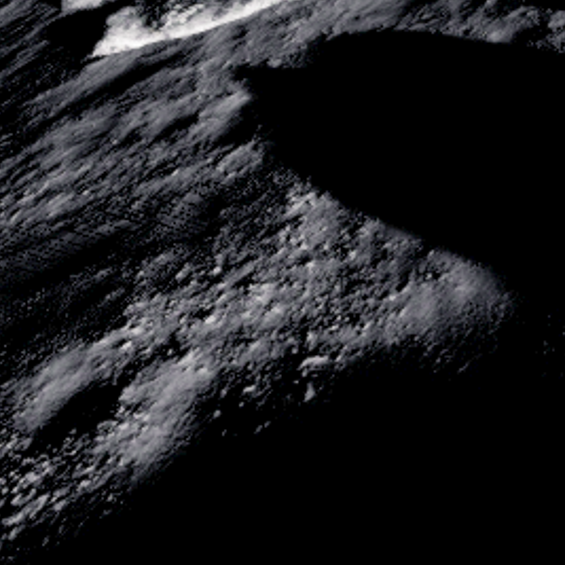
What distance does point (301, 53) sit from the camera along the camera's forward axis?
8394 millimetres

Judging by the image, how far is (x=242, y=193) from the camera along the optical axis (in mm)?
6568

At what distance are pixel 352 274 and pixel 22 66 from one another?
28.2 feet

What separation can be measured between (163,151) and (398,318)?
12.8ft

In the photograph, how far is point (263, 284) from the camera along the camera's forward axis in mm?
5489

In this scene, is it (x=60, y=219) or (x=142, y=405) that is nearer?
(x=142, y=405)

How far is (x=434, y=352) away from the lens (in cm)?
466

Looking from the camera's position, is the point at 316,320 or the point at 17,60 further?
the point at 17,60

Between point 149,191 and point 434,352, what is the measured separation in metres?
3.75

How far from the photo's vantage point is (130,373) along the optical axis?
5.08 m

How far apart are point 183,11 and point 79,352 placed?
6897 mm

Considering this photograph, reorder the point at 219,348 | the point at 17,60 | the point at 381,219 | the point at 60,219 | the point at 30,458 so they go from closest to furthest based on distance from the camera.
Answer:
1. the point at 30,458
2. the point at 219,348
3. the point at 381,219
4. the point at 60,219
5. the point at 17,60

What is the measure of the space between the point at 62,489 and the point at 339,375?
1864 mm

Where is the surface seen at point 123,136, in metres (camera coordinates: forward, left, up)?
(8.22, 1.99, 1.81)

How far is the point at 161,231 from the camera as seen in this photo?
253 inches

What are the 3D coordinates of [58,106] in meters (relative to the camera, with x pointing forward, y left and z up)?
(9.48, 3.30, 2.54)

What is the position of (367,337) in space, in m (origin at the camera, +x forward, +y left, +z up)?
(4.91, -0.57, -0.35)

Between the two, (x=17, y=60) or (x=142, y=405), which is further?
(x=17, y=60)

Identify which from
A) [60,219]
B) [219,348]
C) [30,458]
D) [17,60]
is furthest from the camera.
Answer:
[17,60]

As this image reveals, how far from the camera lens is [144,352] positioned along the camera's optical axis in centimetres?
520

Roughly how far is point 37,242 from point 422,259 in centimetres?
401

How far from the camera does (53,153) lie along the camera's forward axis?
27.7 ft

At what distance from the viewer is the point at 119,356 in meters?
5.21
